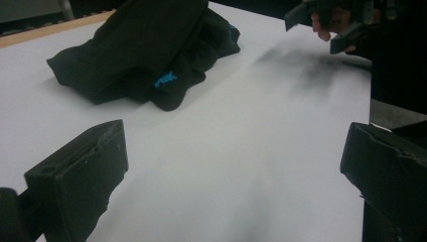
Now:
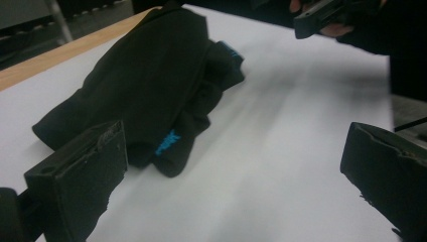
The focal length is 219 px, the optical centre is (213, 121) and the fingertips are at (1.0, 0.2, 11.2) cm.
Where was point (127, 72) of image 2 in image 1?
[134, 23]
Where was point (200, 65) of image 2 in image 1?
[198, 19]
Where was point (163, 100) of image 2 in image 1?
[165, 40]
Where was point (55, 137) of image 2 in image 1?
[68, 69]
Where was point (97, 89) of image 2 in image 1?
[106, 38]
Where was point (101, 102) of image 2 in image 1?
[109, 45]
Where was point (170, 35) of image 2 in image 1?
out of view
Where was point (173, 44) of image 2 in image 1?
[176, 0]
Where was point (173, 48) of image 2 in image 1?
[176, 3]
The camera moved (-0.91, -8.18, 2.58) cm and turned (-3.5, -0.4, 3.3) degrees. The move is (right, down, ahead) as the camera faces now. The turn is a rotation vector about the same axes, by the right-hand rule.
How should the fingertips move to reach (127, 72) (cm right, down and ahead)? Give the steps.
Same point in image 1: (134, 23)
Lens distortion: small
Corrected for the turn = (134, 23) rotated by (3.5, 0.4, -3.3) degrees = (127, 12)
Shift in y = 12 - 72 = -60 px
Pixels from centre = 12 - 121 = -109 px
Depth = (focal length × move down - pixels from centre × move ahead) / shift = (219 × (-8.18) - (-109) × 2.58) / (-60) = (-1791.42 - (-281.22)) / (-60) = -1510.2 / (-60) = 25.2 cm
Right of the camera = (x - centre x) × depth / focal length = (127 - 213) × 25.2 / 219 = -9.9 cm
Down from the camera = (y - centre y) × depth / focal length = (72 - 121) × 25.2 / 219 = -5.6 cm
Offset = (right, down, depth) - fingertips = (-9.9, -5.6, 25.2) - (1.0, 0.2, 11.2) = (-10.9, -5.8, 14.0) cm
If I closed now, would that point be between the fingertips? no
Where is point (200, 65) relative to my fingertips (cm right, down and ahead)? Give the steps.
Same point in image 1: (198, 19)
Lens distortion: small
Corrected for the turn = (198, 19) rotated by (3.5, 0.4, -3.3) degrees = (193, 3)
Shift in y = 3 - 65 = -62 px
Pixels from centre = 3 - 121 = -118 px
Depth = (focal length × move down - pixels from centre × move ahead) / shift = (219 × (-8.18) - (-118) × 2.58) / (-62) = (-1791.42 - (-304.44)) / (-62) = -1486.98 / (-62) = 24.0 cm
Right of the camera = (x - centre x) × depth / focal length = (200 - 213) × 24.0 / 219 = -1.4 cm
Down from the camera = (y - centre y) × depth / focal length = (65 - 121) × 24.0 / 219 = -6.1 cm
Offset = (right, down, depth) - fingertips = (-1.4, -6.1, 24.0) - (1.0, 0.2, 11.2) = (-2.4, -6.3, 12.8) cm
If I closed now, would that point be between the fingertips? no
